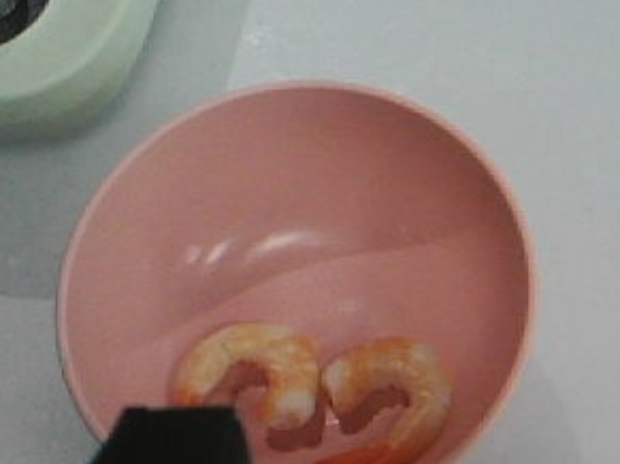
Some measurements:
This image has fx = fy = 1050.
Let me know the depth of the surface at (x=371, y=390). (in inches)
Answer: The surface at (x=371, y=390) sits about 13.1 in away.
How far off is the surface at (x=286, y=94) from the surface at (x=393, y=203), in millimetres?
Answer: roughly 51 mm
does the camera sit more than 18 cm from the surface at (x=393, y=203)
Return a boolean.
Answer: True
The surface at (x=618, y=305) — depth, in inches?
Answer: 13.8 in from the camera.
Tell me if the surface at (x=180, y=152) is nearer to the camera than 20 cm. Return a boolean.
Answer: False
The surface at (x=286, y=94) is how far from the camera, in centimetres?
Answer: Depth: 32.9 cm.
